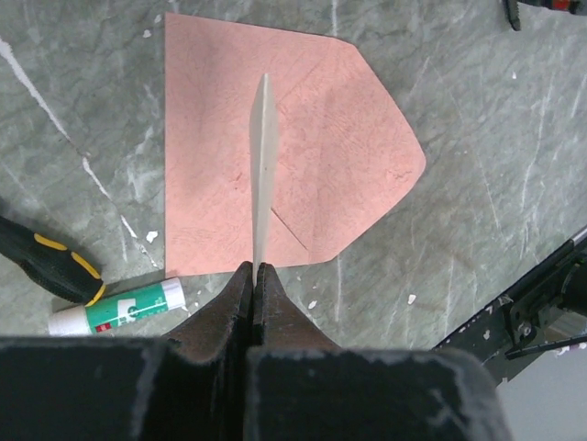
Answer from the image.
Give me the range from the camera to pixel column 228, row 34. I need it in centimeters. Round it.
24 centimeters
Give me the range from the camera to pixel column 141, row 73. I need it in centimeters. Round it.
23 centimeters
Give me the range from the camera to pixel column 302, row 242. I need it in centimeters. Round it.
31 centimeters
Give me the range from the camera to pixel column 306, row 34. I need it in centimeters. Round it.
26 centimeters
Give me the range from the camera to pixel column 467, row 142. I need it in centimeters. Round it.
35 centimeters
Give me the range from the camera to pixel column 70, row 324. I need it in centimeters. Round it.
23 centimeters
